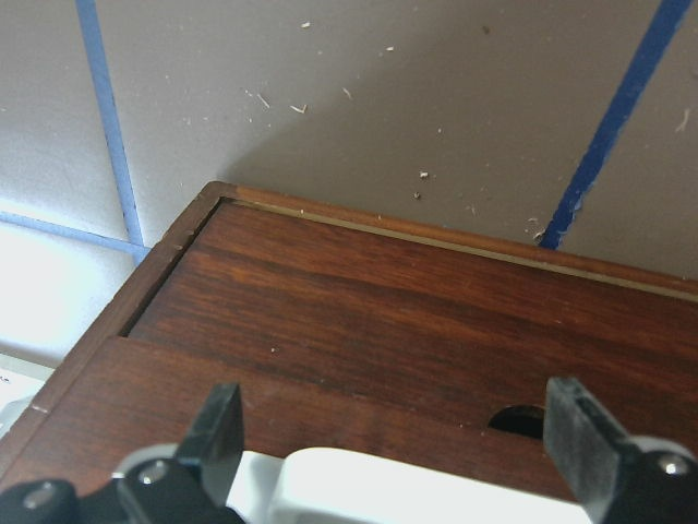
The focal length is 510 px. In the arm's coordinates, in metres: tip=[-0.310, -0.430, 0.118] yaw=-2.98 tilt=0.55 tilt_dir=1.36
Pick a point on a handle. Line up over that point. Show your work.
Handle: at (371, 480)
Spot straight below the gripper: (438, 178)
Gap right in the image ≈ -0.004 m
Gap up in the image ≈ -0.029 m
Image right, in the arm's axes = (cos(yaw), sin(yaw)) = (cos(-2.98), sin(-2.98)) = (-0.987, -0.161)
Image up, in the arm's axes = (-sin(yaw), cos(yaw)) = (0.161, -0.987)
Move = gap right · image right + gap up · image up = -0.004 · (-0.987, -0.161) + (-0.029) · (0.161, -0.987) = (-0.001, 0.029) m
Goal = tip + move = (-0.310, -0.430) + (-0.001, 0.029) = (-0.311, -0.401) m
Length of the move = √((-0.001)² + 0.029²) = 0.029 m
Lined up before the move (within 0.02 m)? 0.029 ≥ 0.02, so no
